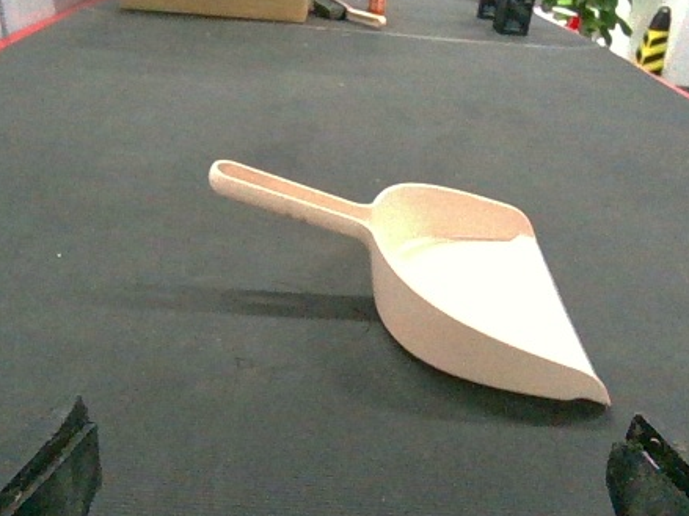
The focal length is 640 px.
The tray at (x=462, y=289) lies at roughly 0.51 m from the camera.
Pixel (x=316, y=38) lies at roughly 1.46 m from the camera.
Pixel (x=266, y=493) lies at roughly 0.34 m from the camera.
